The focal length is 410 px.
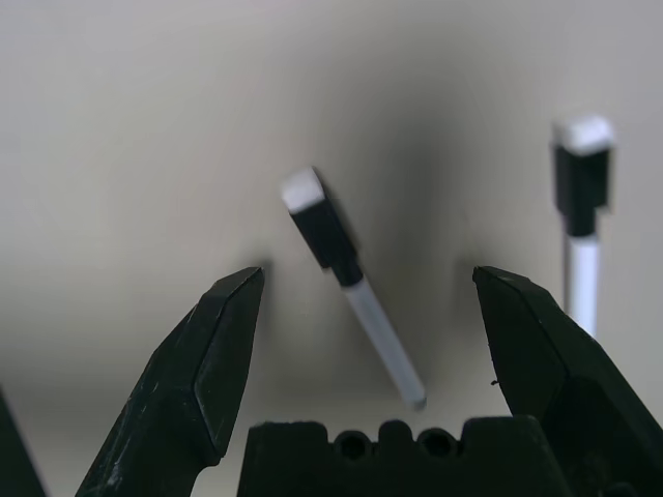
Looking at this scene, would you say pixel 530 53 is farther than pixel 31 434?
No

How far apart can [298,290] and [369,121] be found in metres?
0.06

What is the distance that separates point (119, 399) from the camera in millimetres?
167

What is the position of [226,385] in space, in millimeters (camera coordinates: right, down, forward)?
(-22, 30, 91)

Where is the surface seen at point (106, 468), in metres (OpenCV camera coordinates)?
(-0.033, 0.033, 0.061)

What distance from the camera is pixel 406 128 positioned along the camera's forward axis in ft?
0.41

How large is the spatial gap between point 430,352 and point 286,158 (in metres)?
0.10

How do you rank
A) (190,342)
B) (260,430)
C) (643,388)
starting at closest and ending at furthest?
(260,430), (190,342), (643,388)

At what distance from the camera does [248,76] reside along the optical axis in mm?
112

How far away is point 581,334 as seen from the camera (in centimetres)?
8.5

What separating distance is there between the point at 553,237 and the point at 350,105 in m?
0.09

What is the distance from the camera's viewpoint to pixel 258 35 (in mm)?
107

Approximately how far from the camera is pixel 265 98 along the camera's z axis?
115 millimetres

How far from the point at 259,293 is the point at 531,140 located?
0.10m

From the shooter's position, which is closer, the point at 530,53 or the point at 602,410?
the point at 602,410

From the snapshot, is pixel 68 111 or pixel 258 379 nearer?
pixel 68 111

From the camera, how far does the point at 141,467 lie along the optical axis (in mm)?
64

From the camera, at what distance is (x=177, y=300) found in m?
0.15

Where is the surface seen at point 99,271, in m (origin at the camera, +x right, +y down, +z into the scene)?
(-0.076, 0.007, 0.137)

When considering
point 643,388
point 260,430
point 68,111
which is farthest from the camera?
point 643,388

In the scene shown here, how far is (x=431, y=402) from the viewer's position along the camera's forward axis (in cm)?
18.6
